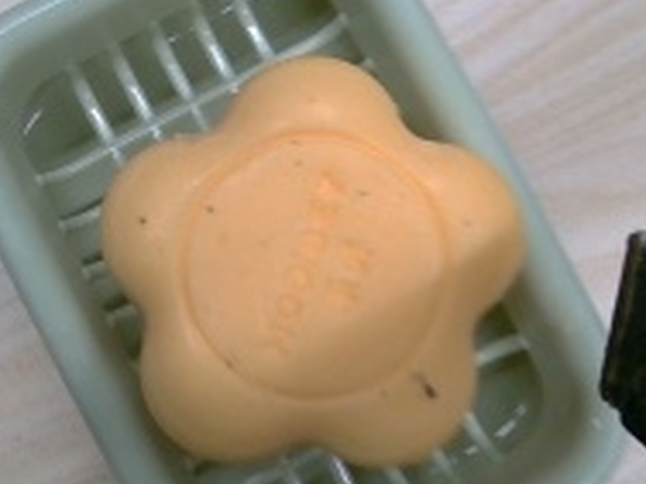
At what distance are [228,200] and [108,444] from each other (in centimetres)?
4.7

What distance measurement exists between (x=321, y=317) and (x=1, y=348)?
83mm

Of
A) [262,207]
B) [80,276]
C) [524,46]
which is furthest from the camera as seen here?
[524,46]

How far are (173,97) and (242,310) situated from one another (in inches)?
2.32

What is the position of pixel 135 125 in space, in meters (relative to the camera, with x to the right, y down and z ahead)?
(-0.036, -0.023, 0.142)

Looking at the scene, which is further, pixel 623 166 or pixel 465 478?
pixel 623 166

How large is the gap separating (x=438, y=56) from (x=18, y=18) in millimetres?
74

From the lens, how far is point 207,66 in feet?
0.470

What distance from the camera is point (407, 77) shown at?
14.1 cm

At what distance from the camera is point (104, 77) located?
0.452 feet

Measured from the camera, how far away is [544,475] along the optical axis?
0.128 meters

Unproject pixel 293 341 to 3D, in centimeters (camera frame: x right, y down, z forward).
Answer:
(-0.4, 1.4, 10.3)

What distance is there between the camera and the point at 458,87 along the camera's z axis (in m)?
0.140

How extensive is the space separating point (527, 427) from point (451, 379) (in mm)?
35

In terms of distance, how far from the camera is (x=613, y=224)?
0.169 m

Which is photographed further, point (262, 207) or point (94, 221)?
point (94, 221)

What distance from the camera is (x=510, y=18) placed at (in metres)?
0.170

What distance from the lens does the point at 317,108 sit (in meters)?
0.110

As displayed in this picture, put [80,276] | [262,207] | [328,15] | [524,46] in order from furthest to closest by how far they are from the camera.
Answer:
[524,46] > [328,15] > [80,276] > [262,207]

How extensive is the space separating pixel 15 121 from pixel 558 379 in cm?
10.7

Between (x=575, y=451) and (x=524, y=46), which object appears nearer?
(x=575, y=451)

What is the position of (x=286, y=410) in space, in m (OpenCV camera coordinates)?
(-0.005, 0.024, 0.105)

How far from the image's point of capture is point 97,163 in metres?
0.141
